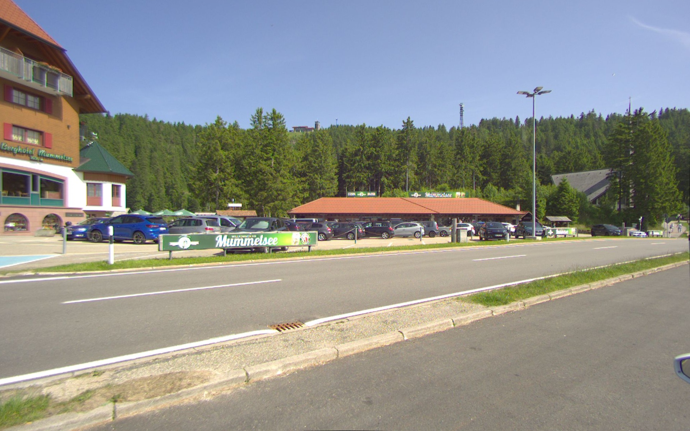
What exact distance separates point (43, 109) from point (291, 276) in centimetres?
3477

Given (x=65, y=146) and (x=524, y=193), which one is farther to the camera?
(x=524, y=193)

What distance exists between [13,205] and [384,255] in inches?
1262

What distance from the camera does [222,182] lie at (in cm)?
6214

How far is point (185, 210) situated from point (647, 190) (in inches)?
2907

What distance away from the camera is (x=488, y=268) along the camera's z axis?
10.2 m

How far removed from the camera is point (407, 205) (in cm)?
6110

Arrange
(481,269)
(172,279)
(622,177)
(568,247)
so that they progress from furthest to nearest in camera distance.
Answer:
(622,177) → (568,247) → (481,269) → (172,279)

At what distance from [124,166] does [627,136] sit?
3179 inches

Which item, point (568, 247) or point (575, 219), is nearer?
point (568, 247)

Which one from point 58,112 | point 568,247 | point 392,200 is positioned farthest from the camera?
point 392,200

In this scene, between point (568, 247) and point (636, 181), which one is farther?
point (636, 181)

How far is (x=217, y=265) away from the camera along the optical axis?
34.0 feet

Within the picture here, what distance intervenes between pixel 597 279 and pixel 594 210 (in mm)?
72300

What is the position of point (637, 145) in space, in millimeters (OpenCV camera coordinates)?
(52289, -12578, 63813)

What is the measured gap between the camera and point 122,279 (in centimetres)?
790

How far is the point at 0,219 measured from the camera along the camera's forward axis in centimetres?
2744

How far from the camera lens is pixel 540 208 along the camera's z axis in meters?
66.4

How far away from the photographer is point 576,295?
7005 millimetres

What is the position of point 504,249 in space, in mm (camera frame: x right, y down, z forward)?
(7459, 1414, 16821)

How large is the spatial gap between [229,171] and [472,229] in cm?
4559

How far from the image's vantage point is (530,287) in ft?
22.7

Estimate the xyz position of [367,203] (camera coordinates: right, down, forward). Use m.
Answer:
(3.54, -2.38, 61.87)
